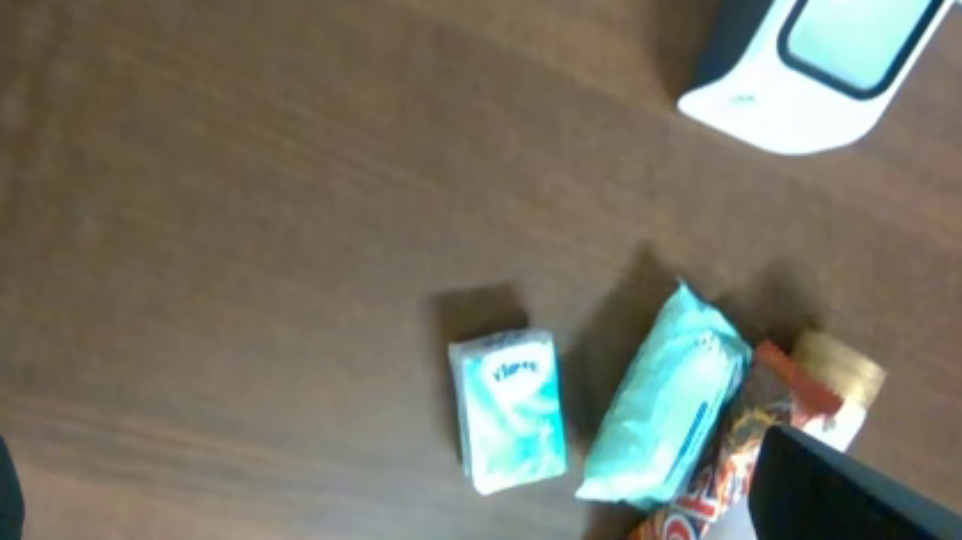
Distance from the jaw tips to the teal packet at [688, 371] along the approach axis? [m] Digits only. 0.251
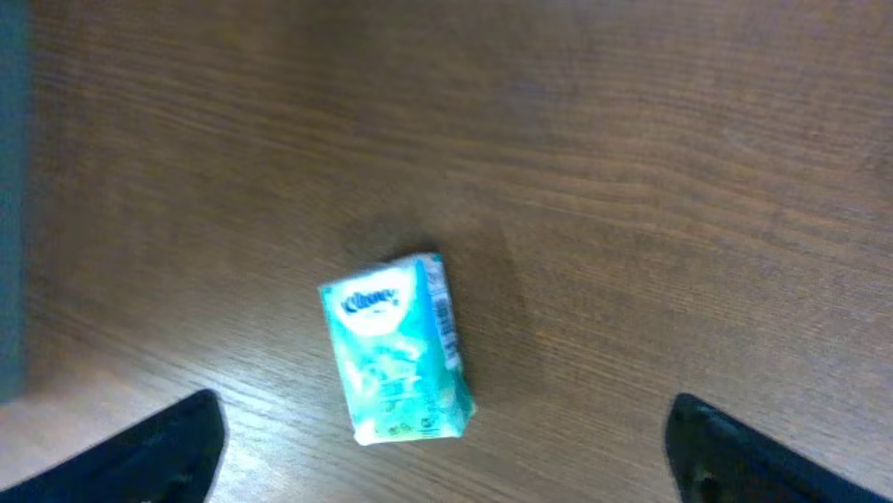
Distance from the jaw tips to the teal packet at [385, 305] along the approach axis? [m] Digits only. 0.091
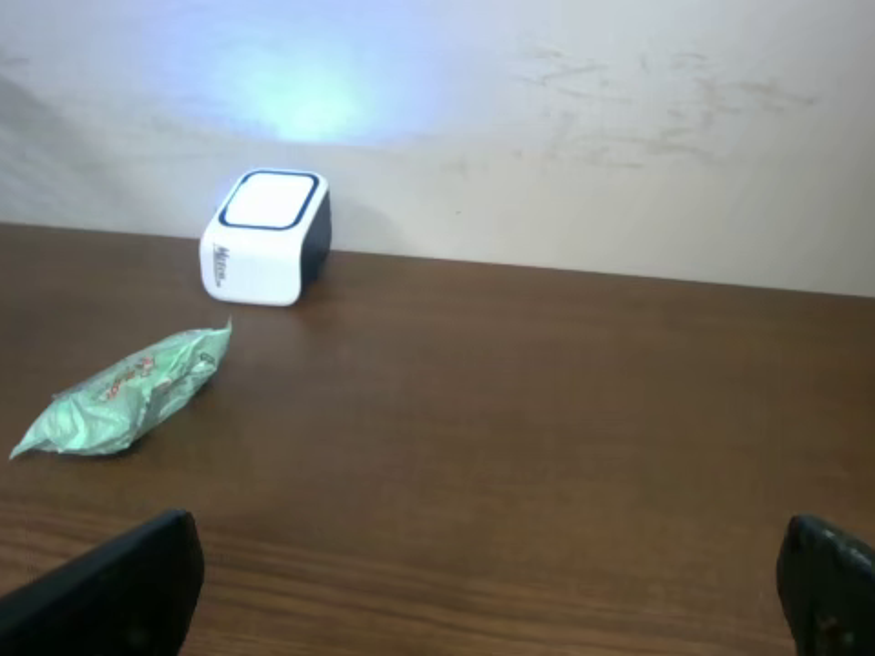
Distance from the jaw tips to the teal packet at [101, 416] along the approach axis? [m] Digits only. 0.201
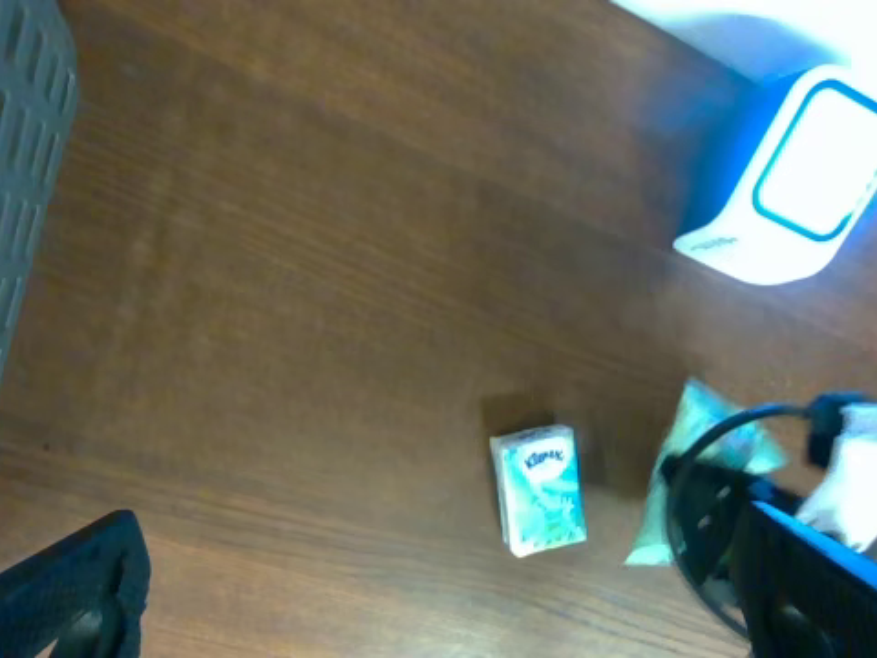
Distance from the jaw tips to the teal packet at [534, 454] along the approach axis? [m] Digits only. 0.236
